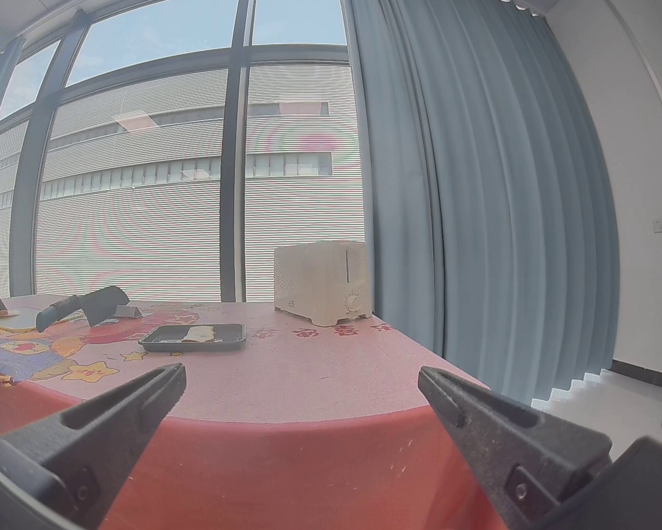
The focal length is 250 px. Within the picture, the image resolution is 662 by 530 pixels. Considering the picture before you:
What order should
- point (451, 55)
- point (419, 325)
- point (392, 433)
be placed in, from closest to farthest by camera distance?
1. point (392, 433)
2. point (419, 325)
3. point (451, 55)

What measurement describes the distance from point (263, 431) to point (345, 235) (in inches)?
38.61

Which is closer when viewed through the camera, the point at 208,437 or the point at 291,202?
the point at 208,437

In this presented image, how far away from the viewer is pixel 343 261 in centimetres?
49.4

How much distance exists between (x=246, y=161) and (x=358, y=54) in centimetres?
73.8

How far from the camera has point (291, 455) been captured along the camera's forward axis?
0.551 ft

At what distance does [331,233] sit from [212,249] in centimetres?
53.9

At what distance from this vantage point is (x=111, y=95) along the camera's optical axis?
0.93m

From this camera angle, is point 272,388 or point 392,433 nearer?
point 392,433

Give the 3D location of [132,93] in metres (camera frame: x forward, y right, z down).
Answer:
(0.948, -1.097, -0.953)

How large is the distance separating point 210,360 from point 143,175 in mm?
1170

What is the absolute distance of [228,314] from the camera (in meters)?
0.57

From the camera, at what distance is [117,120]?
0.95 metres

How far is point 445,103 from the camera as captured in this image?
100.0 centimetres

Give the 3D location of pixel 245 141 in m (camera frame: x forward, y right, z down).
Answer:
(1.040, -0.394, -0.574)

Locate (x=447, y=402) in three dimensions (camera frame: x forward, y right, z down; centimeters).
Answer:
(8.5, 4.5, 5.2)

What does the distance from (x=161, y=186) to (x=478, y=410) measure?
4.337ft

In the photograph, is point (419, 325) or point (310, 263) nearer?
point (310, 263)

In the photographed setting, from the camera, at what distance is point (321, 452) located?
0.17 metres

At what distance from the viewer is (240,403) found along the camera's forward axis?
20.2 cm

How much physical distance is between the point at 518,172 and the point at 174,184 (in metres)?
1.70

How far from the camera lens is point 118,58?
92.2 cm

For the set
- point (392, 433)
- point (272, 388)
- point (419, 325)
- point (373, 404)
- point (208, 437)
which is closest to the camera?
point (208, 437)
